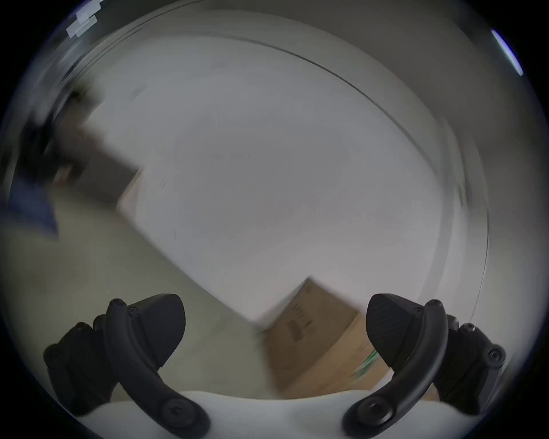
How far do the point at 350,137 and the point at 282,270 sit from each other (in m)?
1.323

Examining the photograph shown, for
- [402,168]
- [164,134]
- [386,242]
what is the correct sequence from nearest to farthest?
1. [164,134]
2. [386,242]
3. [402,168]

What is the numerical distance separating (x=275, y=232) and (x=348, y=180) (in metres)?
0.754

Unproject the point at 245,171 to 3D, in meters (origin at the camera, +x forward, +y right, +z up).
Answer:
(1.113, -0.208, 0.341)

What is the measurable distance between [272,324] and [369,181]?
139.9 cm

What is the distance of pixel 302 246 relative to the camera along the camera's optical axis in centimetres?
110.9

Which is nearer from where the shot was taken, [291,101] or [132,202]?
[132,202]

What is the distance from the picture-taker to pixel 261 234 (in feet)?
3.527

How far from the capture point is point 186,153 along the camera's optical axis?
1.060 m

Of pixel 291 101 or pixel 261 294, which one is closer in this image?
pixel 261 294

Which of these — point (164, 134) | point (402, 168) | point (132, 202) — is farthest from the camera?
point (402, 168)

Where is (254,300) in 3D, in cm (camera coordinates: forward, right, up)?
(100.6, -13.4, -54.2)

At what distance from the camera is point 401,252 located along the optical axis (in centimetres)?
122.7

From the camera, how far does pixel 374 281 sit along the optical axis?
1151 mm

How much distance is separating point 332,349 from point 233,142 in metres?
1.375

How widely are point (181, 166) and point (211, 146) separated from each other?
272 mm

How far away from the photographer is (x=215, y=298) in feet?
3.161

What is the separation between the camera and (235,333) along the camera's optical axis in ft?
2.420

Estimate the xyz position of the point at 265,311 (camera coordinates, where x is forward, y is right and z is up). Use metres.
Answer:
(1.008, -0.060, -0.634)

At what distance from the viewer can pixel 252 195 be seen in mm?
1099

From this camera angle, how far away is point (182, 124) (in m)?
1.086

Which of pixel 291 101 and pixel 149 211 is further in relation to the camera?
pixel 291 101

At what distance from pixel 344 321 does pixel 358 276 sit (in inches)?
29.80
